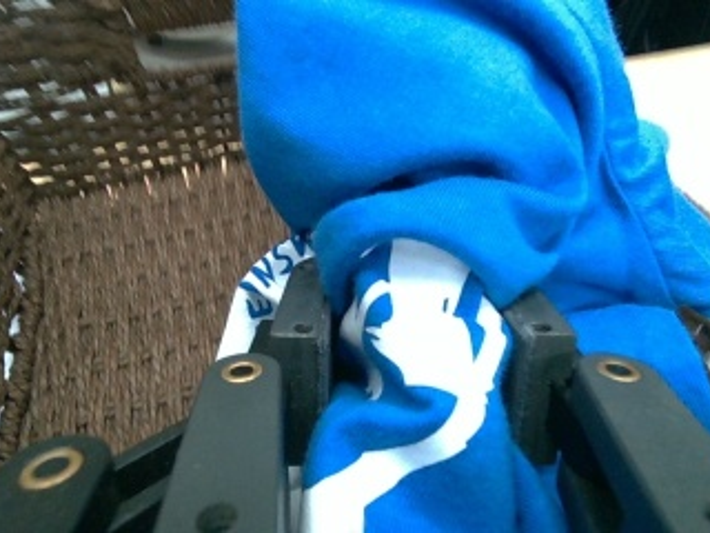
> From the camera, how far is pixel (154, 112)? [millimetres]
283 millimeters
> Depth to pixel (438, 423), please. [millimetres]
69 millimeters
> How far would I have to move to get from pixel (313, 416) to pixel (529, 49) in a straight line? [millimetres]
73 millimeters
> What's the depth to pixel (529, 49)? [millimetres]
83 millimeters
